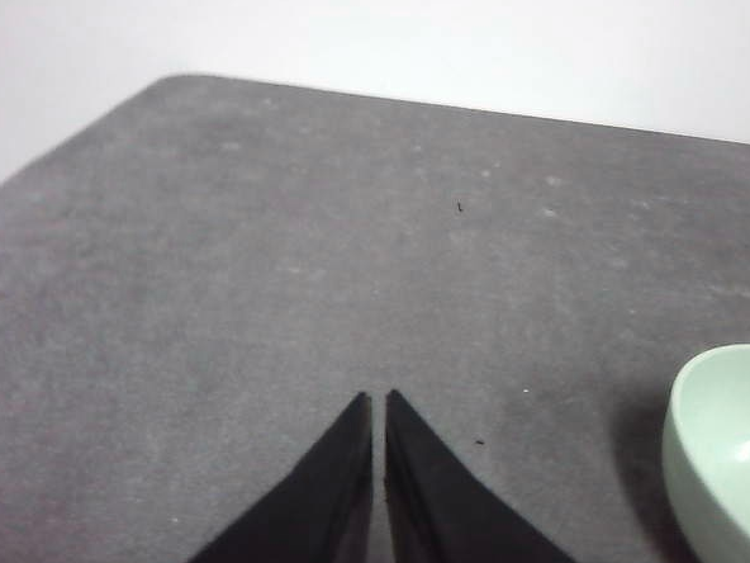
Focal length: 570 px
Measured against the claw, the bowl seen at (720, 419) lies right.
To face the bowl head-on, the arm should shift in its camera frame down.
